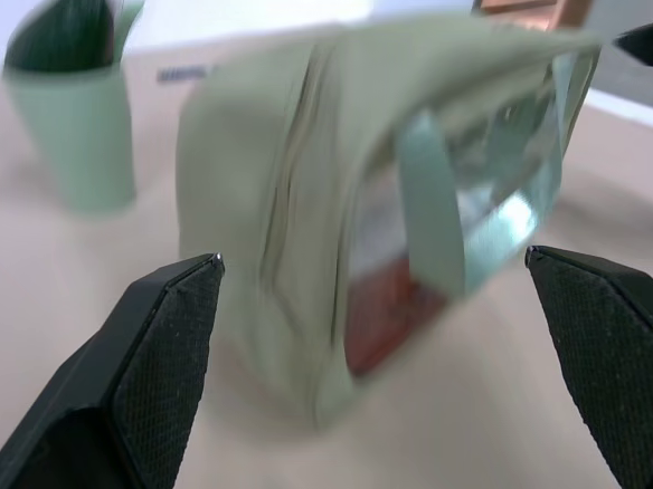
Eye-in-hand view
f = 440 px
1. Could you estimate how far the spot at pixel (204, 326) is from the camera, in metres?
About 0.09 m.
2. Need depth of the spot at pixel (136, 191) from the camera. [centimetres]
36 cm.
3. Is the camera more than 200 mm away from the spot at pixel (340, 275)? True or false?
False
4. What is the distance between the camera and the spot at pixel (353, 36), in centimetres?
The depth is 15 cm.
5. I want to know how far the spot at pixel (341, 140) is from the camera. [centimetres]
12 cm.
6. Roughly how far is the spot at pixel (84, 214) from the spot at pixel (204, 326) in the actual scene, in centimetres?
The distance is about 28 cm.
